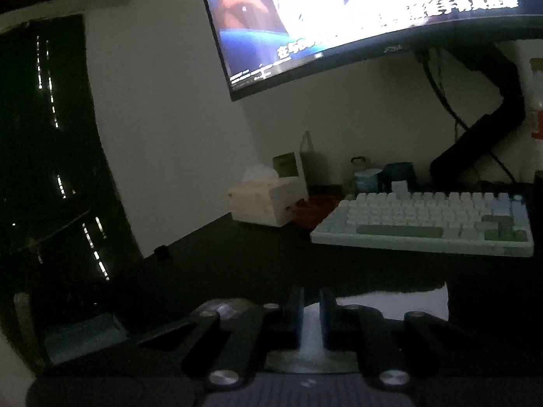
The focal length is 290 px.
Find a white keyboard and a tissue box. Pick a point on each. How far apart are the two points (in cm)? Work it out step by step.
White keyboard: at (474, 224), depth: about 32.2 cm
Tissue box: at (264, 203), depth: about 52.2 cm
Difference in the image plane: about 28.7 cm
Depth difference = 52.2 - 32.2 = 20.0 cm
Straight-line distance = sqrt(difference in the image plane^2 + depth difference^2) = sqrt(28.7^2 + 20.0^2) = 35.0 cm
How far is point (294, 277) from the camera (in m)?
0.355
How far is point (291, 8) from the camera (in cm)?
33.9
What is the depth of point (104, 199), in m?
1.028
